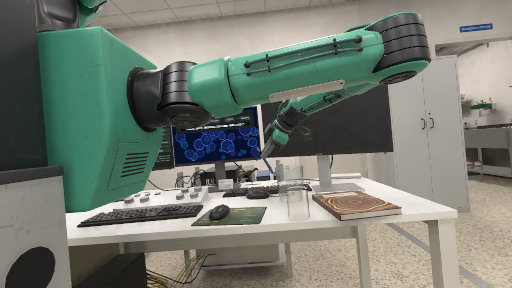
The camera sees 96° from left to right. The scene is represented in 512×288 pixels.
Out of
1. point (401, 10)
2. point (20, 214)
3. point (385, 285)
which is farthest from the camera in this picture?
point (401, 10)

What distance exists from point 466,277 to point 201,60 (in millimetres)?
3414

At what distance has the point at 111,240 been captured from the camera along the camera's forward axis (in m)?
0.749

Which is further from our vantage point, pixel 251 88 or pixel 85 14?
pixel 85 14

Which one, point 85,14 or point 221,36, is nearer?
point 85,14

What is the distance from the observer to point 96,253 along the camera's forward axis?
49.74 inches

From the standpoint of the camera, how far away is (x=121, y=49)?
0.426 metres

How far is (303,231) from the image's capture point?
4.794 feet

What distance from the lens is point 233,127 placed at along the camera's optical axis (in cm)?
136.9

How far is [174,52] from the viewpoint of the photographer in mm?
3266

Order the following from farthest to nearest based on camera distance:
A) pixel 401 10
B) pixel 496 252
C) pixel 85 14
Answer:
pixel 401 10 > pixel 496 252 > pixel 85 14

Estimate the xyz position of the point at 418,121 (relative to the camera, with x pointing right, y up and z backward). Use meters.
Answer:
(1.861, 0.258, -2.670)

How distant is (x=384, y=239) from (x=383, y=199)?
161.5 cm

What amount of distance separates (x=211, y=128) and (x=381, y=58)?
3.589ft

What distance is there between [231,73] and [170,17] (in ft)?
11.011

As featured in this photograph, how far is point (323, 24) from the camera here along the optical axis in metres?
3.172

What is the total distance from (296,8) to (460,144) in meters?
2.622

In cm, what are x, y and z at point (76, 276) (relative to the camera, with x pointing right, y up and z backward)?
(-86.6, -63.9, -112.5)

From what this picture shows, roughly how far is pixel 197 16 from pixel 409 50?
11.197ft

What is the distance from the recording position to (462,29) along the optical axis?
10.134ft

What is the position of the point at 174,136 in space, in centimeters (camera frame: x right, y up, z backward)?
(-47.9, 4.4, -137.2)

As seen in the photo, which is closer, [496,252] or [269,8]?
[496,252]

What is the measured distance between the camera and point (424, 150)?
2668 mm
